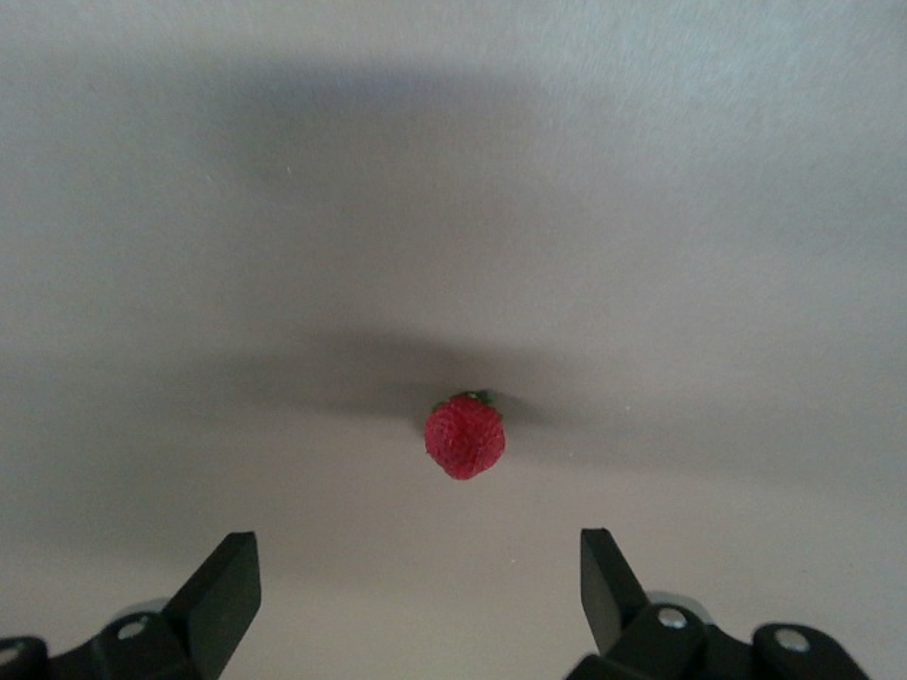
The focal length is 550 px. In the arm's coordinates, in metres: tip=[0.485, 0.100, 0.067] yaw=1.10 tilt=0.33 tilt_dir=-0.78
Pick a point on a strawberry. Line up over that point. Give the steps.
Strawberry: at (464, 428)
Going straight down, the gripper lands at: (440, 446)
Gap right in the picture ≈ 0.009 m
Gap up in the picture ≈ 0.006 m
Picture right, in the arm's axes = (cos(yaw), sin(yaw)) = (cos(1.10), sin(1.10)) = (0.454, 0.891)
Picture up, in the arm's axes = (-sin(yaw), cos(yaw)) = (-0.891, 0.454)
Move = gap right × picture right + gap up × picture up = 0.009 × (0.454, 0.891) + 0.006 × (-0.891, 0.454) = (-0.001, 0.011) m
Goal = tip + move = (0.485, 0.100) + (-0.001, 0.011) = (0.484, 0.111) m
Distance to move = √((-0.001)² + 0.011²) = 0.011 m
Lined up to begin with (within 0.02 m)? 0.011 < 0.02, so yes
